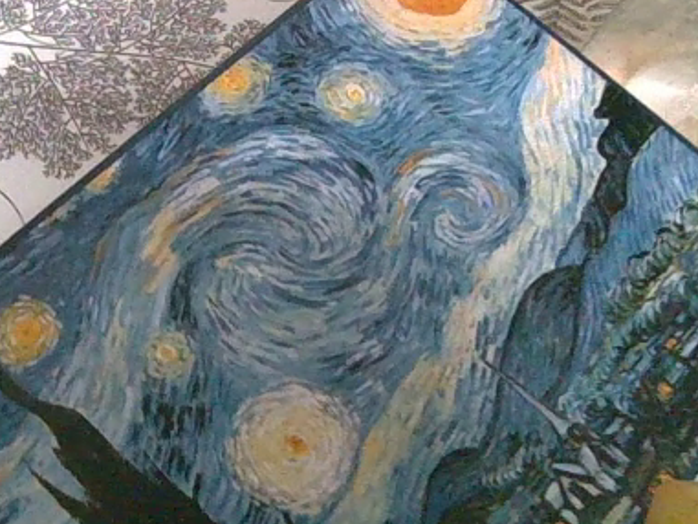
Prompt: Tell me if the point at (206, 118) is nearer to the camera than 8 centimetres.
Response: Nope.

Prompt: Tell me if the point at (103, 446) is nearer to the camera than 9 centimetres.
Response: Nope.

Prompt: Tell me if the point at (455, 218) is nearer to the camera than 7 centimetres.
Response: Nope.

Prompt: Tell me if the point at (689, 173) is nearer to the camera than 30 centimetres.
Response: Yep.

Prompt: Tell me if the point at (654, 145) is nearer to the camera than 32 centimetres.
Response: Yep.

